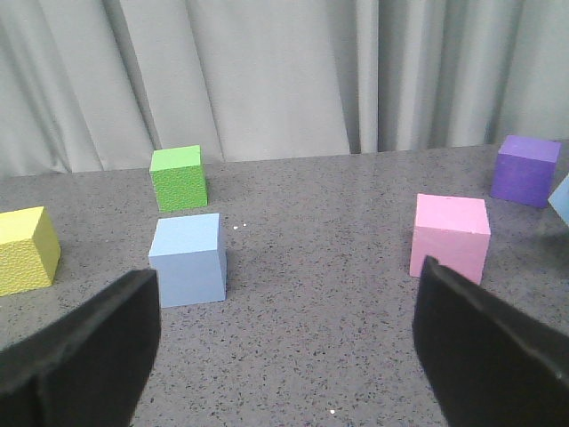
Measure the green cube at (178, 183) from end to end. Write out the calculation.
Real span ≈ 7.9 cm
Edge pixels: (173, 148), (182, 208)
Span in the image = √((182 - 173)² + (208 - 148)²) = 61 px
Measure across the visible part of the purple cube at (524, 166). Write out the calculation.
Real span ≈ 7.8 cm
Edge pixels: (517, 202), (531, 139)
Span in the image = √((531 - 517)² + (202 - 139)²) = 65 px
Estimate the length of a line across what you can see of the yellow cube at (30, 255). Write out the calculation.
Real span ≈ 8.3 cm
Edge pixels: (30, 208), (30, 289)
Span in the image = 289 - 208 = 81 px
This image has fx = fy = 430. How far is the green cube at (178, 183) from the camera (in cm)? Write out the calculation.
Depth = focal length · real span / span in the image = 430 · 7.9 / 61 = 55.7 cm
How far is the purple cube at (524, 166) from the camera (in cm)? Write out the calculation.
Depth = focal length · real span / span in the image = 430 · 7.8 / 65 = 51.6 cm
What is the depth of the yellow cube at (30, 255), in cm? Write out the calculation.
Depth = focal length · real span / span in the image = 430 · 8.3 / 81 = 44.1 cm
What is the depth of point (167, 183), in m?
0.538
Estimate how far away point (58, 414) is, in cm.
6.5
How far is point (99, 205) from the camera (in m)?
0.581
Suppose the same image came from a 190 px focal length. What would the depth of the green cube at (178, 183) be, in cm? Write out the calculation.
Depth = focal length · real span / span in the image = 190 · 7.9 / 61 = 24.6 cm
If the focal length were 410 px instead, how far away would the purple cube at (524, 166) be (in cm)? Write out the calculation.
Depth = focal length · real span / span in the image = 410 · 7.8 / 65 = 49.2 cm
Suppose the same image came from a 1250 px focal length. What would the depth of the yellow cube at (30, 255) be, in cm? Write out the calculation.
Depth = focal length · real span / span in the image = 1250 · 8.3 / 81 = 128.1 cm
